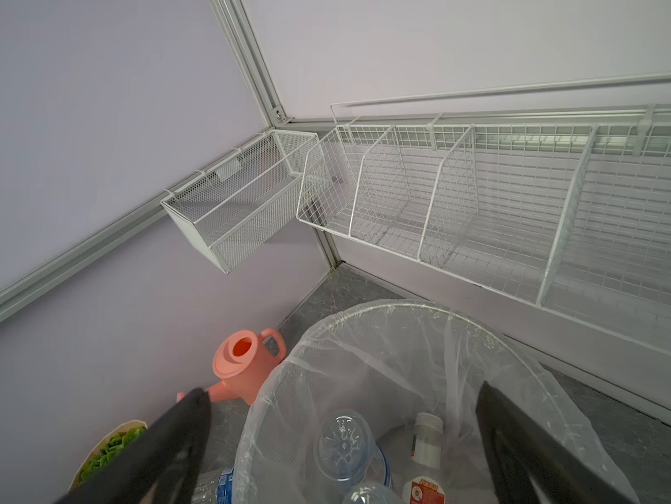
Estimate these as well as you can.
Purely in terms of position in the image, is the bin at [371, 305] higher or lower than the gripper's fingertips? higher
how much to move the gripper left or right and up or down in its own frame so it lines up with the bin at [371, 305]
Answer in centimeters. 3.3cm right, 11.4cm down
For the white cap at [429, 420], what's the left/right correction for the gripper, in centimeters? 11.0cm right
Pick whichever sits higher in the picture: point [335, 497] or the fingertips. the fingertips
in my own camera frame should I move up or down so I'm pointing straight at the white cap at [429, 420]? down
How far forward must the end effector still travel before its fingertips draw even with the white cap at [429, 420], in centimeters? about 16.5cm
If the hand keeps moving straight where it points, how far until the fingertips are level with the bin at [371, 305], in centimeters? about 19.8cm
